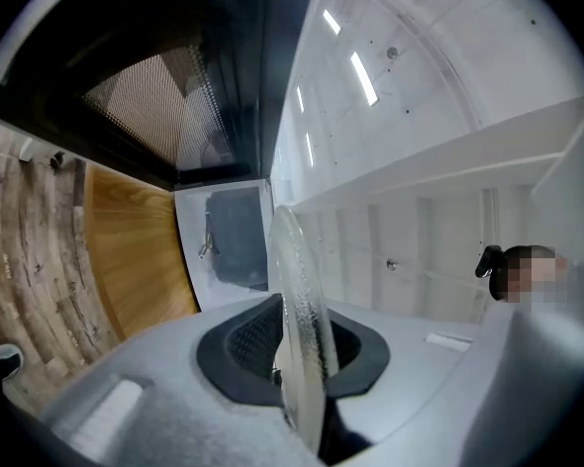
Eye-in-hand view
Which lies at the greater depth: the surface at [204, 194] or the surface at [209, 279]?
the surface at [209, 279]
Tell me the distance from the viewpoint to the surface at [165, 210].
10.7 in
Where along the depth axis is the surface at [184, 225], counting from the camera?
11.9 in
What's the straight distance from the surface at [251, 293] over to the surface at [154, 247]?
10.0 in
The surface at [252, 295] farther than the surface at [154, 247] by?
6.0 in
